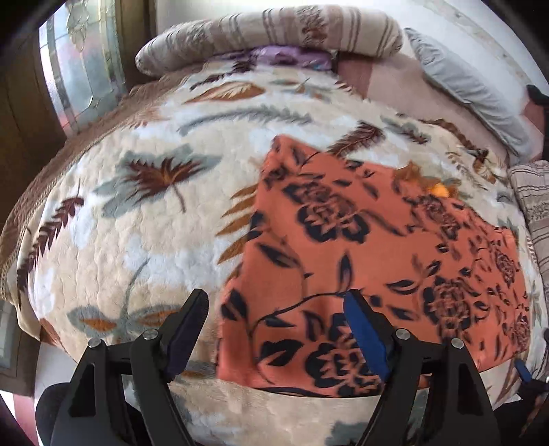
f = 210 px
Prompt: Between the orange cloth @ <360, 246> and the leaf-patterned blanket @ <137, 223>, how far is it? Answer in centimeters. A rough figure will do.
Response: 21 cm

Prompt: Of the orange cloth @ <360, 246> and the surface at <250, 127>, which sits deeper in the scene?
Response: The surface at <250, 127>

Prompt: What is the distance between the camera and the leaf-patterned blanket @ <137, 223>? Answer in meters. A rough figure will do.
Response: 0.18 m

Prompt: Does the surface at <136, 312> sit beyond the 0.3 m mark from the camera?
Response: No

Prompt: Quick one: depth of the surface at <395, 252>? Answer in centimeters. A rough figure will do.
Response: 16 cm

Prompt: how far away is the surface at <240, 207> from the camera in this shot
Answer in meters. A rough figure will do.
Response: 0.20 m

